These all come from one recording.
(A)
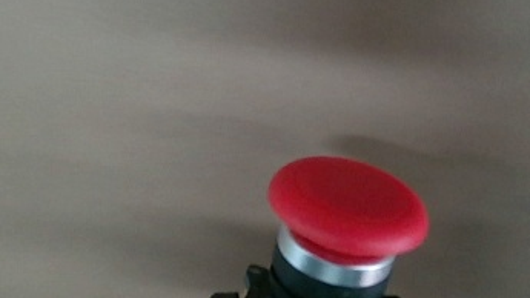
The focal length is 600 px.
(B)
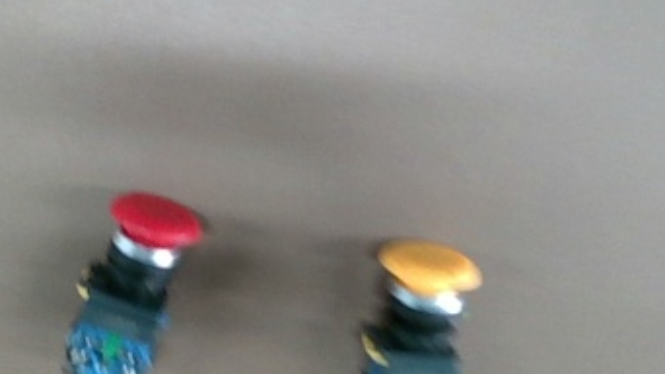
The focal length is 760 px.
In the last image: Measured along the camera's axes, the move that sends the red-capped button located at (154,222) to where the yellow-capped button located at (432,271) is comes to 11.4 cm right, 2.1 cm down and 0.5 cm forward.
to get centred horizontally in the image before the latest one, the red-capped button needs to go left.
